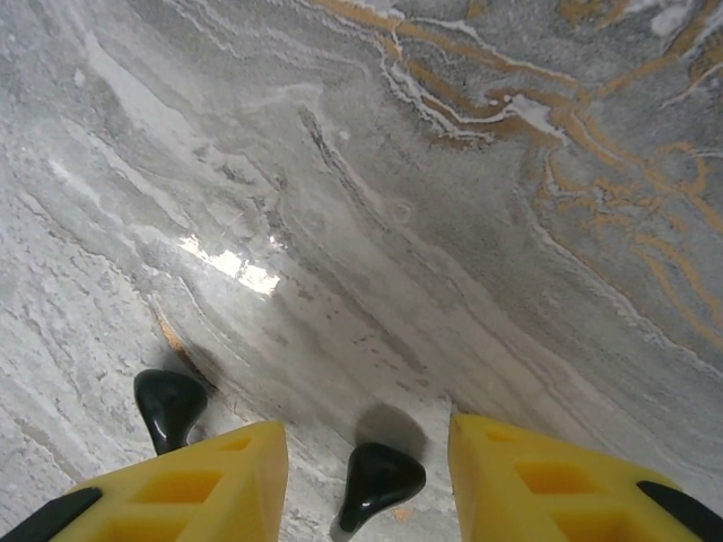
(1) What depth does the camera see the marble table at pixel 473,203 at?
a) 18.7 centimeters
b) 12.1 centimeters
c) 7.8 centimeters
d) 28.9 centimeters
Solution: c) 7.8 centimeters
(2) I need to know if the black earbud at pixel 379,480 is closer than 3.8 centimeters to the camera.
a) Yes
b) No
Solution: b) No
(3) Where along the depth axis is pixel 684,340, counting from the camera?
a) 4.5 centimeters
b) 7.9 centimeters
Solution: b) 7.9 centimeters
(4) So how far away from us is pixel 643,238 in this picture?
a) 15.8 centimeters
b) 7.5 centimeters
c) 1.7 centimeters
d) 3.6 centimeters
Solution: b) 7.5 centimeters
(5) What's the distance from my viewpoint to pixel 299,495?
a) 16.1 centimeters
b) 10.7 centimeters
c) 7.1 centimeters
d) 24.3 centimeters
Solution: b) 10.7 centimeters
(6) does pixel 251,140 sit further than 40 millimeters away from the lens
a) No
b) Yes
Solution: b) Yes
